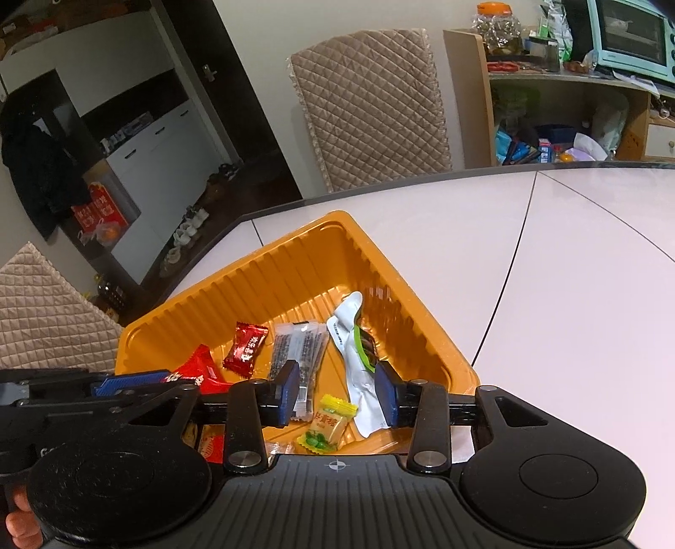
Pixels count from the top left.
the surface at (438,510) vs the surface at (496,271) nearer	The surface at (438,510).
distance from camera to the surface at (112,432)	2.2 in.
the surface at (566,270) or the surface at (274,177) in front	The surface at (566,270).
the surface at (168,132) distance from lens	80.2 in.
